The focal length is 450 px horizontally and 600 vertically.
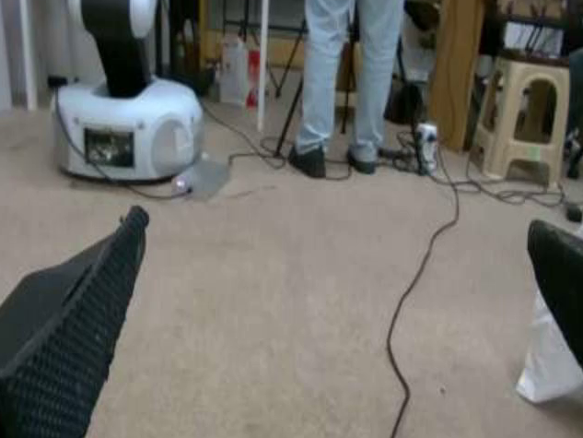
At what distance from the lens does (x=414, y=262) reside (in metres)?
1.32

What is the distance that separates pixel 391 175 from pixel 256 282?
105.7cm

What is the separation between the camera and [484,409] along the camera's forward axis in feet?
2.74

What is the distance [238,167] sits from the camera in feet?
6.17

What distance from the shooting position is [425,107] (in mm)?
2834

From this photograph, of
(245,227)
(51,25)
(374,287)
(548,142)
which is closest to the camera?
(374,287)

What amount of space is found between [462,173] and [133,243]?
2212 millimetres

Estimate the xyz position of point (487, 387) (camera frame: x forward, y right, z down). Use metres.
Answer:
(0.889, 0.398, 0.257)

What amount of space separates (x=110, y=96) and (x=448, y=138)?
1.78 m

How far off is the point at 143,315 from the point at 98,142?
712 mm

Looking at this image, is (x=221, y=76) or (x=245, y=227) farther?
(x=221, y=76)

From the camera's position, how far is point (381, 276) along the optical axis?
124.0 cm

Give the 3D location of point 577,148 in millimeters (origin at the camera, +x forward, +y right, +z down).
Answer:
(2530, 1641, -300)

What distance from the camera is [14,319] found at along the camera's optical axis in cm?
8.7

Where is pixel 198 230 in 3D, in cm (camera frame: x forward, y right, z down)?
(137.0, -27.7, 2.9)

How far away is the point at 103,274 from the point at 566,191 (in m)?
2.44

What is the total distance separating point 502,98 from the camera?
210.6 centimetres

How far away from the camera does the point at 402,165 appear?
2.12 meters

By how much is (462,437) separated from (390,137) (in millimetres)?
1846

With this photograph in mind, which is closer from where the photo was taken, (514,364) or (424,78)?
(514,364)

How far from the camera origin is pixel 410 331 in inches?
40.56

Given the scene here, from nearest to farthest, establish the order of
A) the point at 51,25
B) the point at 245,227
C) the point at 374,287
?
the point at 374,287
the point at 245,227
the point at 51,25

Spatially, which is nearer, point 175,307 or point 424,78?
point 175,307
